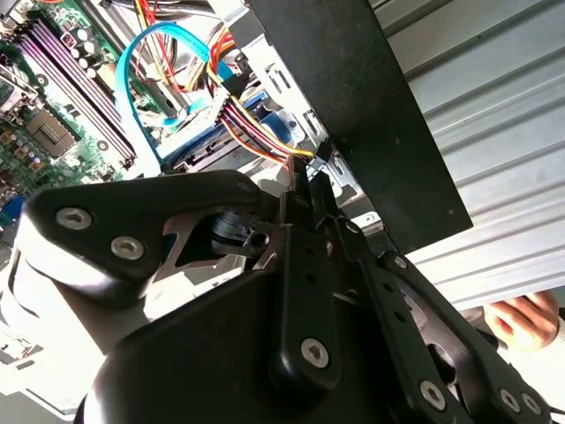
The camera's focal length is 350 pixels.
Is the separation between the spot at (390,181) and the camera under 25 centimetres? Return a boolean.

True

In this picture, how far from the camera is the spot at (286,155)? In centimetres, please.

16.8

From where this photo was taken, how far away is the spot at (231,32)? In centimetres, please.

13.3

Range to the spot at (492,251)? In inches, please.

14.7

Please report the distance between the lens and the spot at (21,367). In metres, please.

0.314

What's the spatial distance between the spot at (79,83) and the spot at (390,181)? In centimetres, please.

29.0

